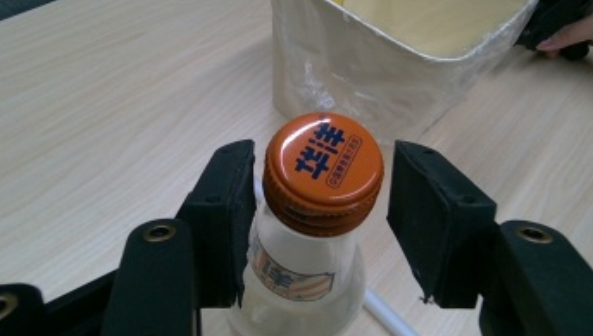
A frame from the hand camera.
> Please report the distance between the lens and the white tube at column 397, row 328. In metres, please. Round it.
Roughly 0.26 metres.
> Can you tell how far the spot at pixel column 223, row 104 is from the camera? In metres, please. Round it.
I'd estimate 0.36 metres.
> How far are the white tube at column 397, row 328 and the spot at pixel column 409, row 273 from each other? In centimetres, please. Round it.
About 4 centimetres.
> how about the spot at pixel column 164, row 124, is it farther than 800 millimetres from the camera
no
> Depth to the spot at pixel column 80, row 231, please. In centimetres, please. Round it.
Estimated at 28 centimetres.
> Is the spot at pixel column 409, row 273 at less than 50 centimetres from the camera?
yes
